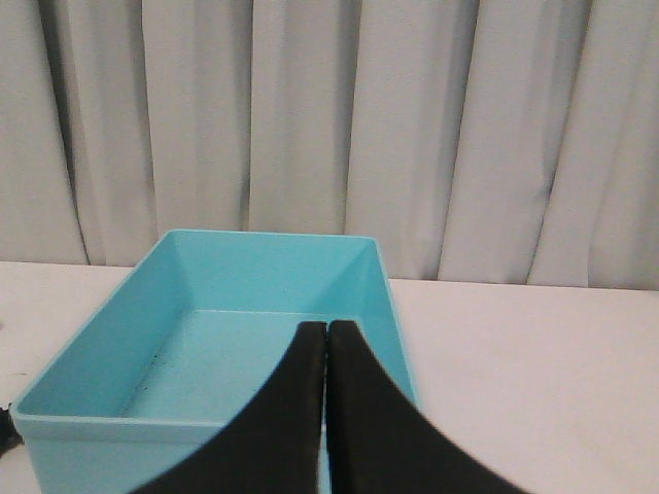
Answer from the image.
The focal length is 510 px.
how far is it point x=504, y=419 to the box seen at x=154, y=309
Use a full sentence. The distance separating point x=504, y=419 and the box seen at x=154, y=309 is roughly 34.5 cm.
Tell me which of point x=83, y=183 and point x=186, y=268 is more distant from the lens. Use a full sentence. As for point x=83, y=183 and point x=186, y=268, the farther away is point x=83, y=183.
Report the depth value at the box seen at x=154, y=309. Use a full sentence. The box seen at x=154, y=309 sits 50.8 cm from the camera.
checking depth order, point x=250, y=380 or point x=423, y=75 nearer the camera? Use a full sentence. Checking point x=250, y=380 against point x=423, y=75, the one with less depth is point x=250, y=380.
